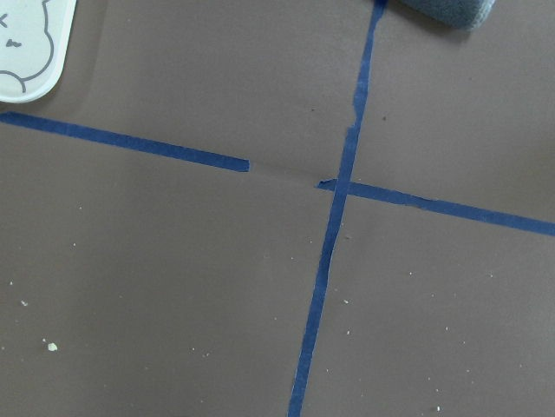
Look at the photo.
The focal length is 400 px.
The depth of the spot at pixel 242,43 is 303 mm.
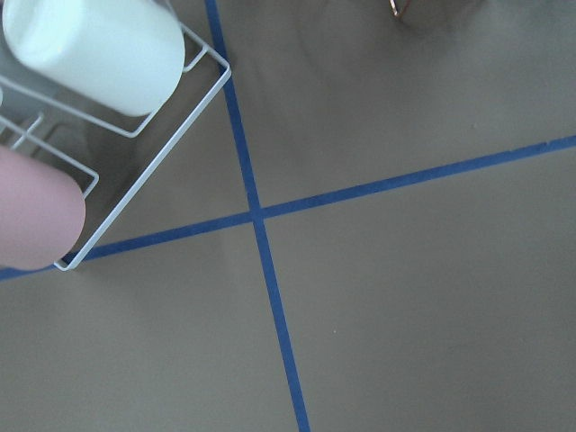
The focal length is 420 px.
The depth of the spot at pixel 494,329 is 370 mm.
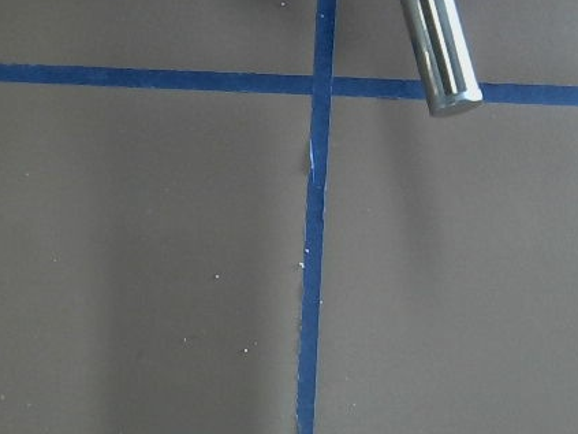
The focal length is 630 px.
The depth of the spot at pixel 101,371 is 357 mm.
